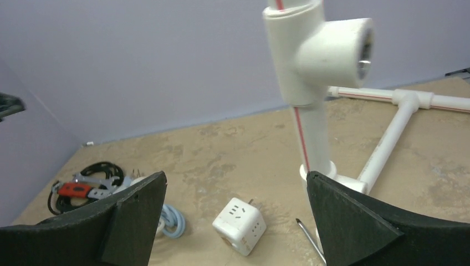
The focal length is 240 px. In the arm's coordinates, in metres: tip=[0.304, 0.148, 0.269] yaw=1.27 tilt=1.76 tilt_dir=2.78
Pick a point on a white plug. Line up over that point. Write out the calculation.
White plug: at (239, 224)
Going straight down, the gripper lands: below the picture
Offset right in the picture ≈ -0.062 m
Offset up in the picture ≈ 0.105 m
Picture right, in the arm's axes = (cos(yaw), sin(yaw)) = (cos(1.27), sin(1.27)) = (0.296, 0.955)
Picture up, in the arm's axes = (-sin(yaw), cos(yaw)) = (-0.955, 0.296)
Move = offset right × picture right + offset up × picture up = -0.062 × (0.296, 0.955) + 0.105 × (-0.955, 0.296) = (-0.119, -0.028) m
Target = tip + move = (0.304, 0.148) + (-0.119, -0.028) = (0.185, 0.120) m
Distance to move = √((-0.119)² + (-0.028)²) = 0.122 m
Already lined up (within 0.02 m)? 0.122 ≥ 0.02, so no
